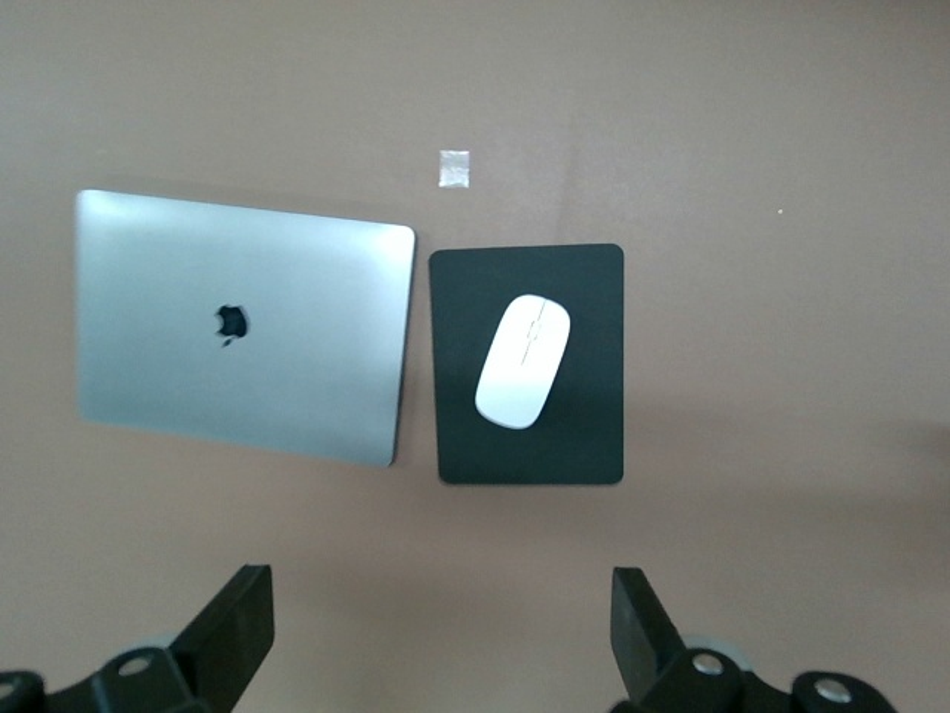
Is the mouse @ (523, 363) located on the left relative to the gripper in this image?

no

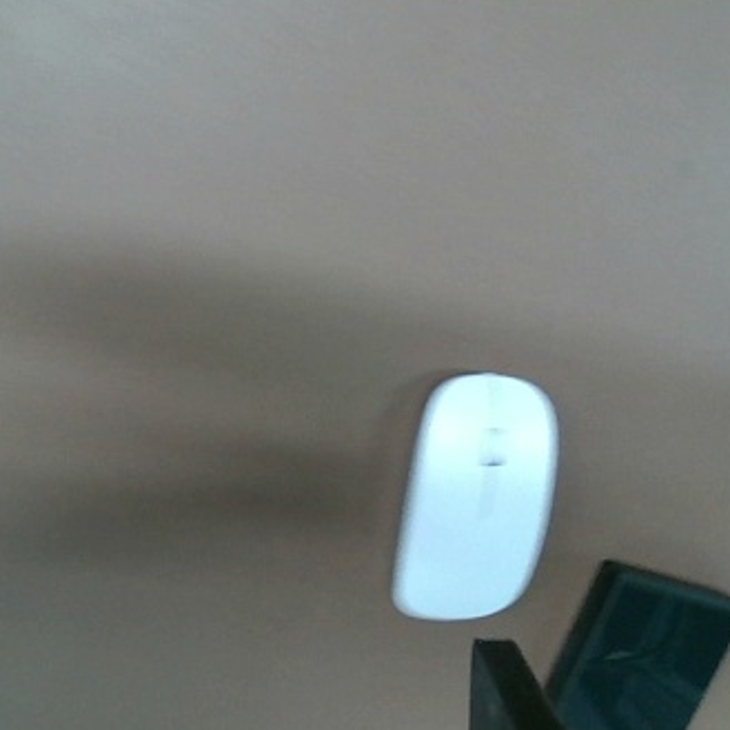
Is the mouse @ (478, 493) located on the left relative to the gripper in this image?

no

